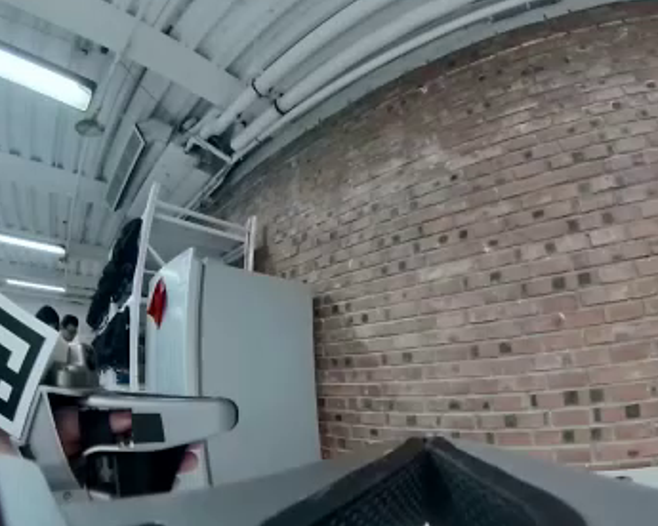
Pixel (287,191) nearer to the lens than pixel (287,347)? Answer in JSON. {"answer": false}
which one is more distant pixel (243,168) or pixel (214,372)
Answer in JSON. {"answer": "pixel (243,168)"}
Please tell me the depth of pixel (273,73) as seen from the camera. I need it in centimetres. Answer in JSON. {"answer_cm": 144.9}
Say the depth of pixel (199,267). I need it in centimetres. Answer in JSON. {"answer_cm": 99.3}
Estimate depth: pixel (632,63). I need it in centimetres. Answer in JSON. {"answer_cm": 58.3}
